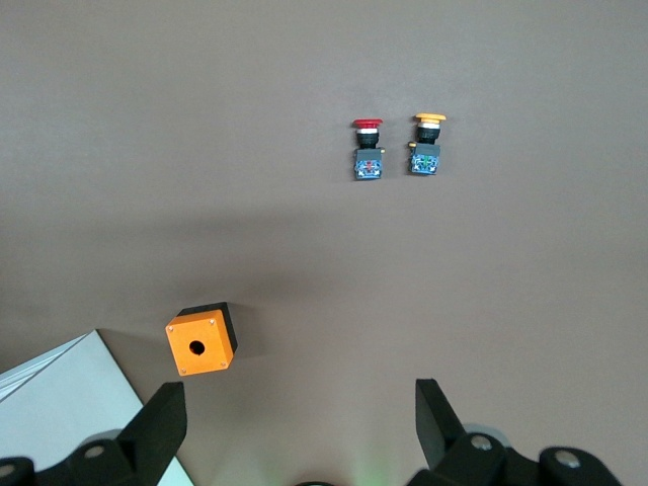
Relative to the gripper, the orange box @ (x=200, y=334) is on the left.
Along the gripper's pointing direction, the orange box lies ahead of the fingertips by 14.3 in.
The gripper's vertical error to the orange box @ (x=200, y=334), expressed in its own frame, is 4.2 in down.
